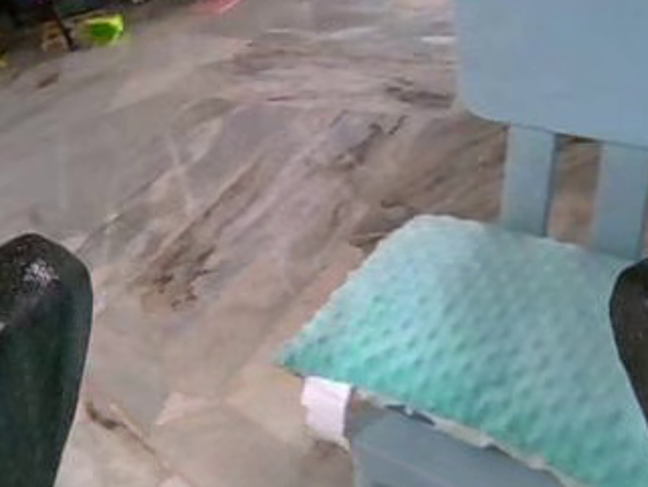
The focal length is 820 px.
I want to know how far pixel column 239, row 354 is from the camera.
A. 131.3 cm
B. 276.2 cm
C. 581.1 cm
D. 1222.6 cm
A. 131.3 cm
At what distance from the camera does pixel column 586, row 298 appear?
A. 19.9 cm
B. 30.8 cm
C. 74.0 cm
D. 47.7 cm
C. 74.0 cm
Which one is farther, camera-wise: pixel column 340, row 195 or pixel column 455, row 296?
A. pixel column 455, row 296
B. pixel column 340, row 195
B. pixel column 340, row 195
